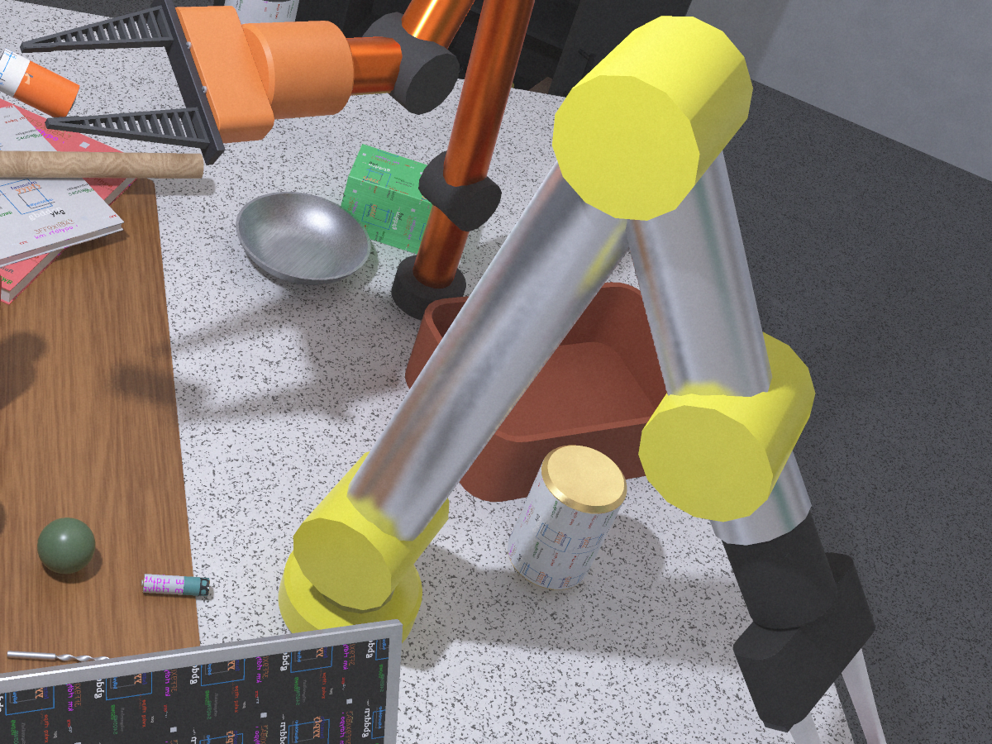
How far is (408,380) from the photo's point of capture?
1.368 meters

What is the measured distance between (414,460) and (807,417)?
10.48 inches

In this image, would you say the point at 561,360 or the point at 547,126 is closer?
the point at 561,360

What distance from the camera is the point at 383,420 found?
4.364 feet

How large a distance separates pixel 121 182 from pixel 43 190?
0.084 metres

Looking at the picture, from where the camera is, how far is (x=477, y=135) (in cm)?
130.5

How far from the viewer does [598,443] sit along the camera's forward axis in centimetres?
129.5

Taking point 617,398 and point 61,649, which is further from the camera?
point 617,398

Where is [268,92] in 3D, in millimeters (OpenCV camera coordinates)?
(-157, -193, 1002)

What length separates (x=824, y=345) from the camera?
3093 millimetres

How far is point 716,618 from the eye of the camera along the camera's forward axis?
126.7 cm

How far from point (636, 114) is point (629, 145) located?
19mm

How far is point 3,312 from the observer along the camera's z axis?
1.294 metres

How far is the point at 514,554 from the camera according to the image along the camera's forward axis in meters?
1.236

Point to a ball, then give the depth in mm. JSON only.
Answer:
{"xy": [66, 546], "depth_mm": 1087}

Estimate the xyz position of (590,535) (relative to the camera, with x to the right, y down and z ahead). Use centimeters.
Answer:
(7.8, 13.4, 119.0)

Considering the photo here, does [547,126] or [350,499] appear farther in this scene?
[547,126]

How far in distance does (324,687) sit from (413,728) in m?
0.198
